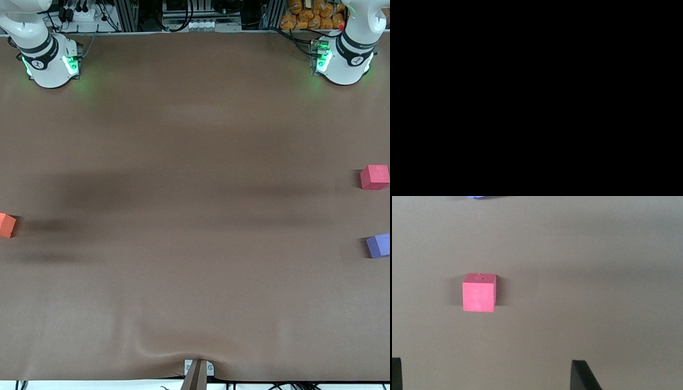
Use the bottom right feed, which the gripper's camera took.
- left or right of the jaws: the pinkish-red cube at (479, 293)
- Left.
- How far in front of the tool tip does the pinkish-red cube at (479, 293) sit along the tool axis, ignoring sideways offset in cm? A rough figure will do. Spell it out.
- Thirty-nine centimetres.
